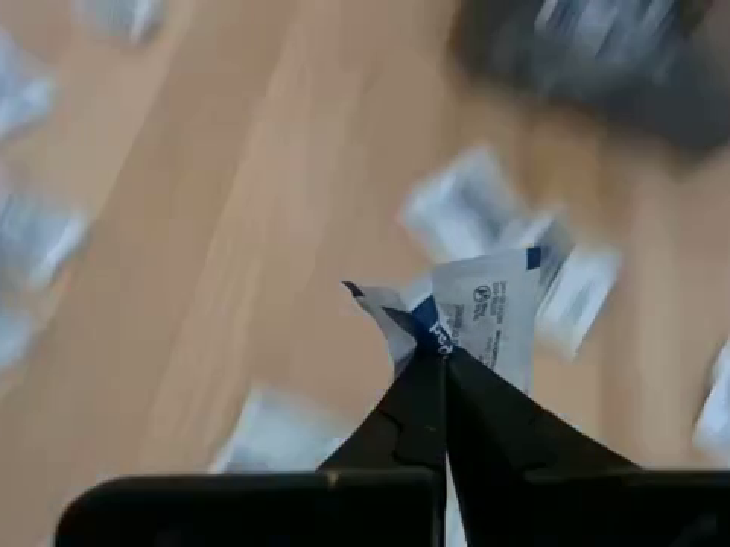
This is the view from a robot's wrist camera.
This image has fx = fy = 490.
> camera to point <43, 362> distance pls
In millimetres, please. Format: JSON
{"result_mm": 187}
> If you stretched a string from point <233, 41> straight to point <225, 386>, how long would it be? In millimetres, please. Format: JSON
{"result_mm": 177}
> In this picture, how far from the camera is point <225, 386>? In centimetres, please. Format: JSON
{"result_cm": 19.5}
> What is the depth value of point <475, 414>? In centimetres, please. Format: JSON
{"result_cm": 7.6}
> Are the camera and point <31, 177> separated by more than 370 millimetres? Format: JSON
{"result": false}
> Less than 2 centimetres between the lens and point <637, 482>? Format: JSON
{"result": false}
